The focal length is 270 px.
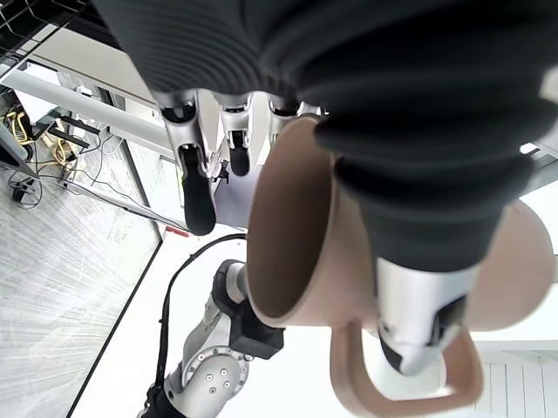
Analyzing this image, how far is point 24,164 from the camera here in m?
0.341

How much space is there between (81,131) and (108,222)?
84.3cm

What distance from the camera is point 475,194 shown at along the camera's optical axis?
5.2 cm

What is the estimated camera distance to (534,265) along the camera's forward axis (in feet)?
0.362

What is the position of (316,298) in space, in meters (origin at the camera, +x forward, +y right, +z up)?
(0.092, 0.012, -0.025)

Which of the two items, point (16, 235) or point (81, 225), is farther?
point (81, 225)

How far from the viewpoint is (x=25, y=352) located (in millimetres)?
1434

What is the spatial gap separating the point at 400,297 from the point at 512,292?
0.242 feet

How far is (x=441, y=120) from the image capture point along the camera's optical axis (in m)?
0.046

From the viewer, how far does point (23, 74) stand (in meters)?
0.731

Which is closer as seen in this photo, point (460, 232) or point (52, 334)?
point (460, 232)

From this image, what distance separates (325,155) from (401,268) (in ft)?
0.283

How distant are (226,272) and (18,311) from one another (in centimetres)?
164.3

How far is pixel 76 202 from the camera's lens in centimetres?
140.4

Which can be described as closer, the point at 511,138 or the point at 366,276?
the point at 511,138

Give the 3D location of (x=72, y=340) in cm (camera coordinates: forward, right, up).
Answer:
(192.3, -150.0, -82.9)

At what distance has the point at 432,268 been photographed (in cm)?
6.4
